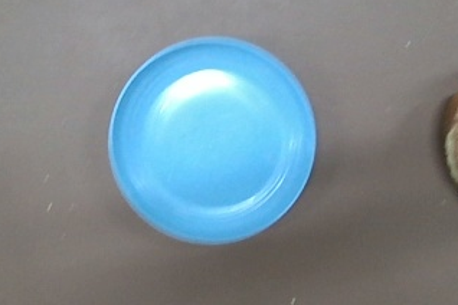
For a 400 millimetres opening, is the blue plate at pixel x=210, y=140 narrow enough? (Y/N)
Y
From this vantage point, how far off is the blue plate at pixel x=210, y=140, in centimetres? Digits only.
55.7
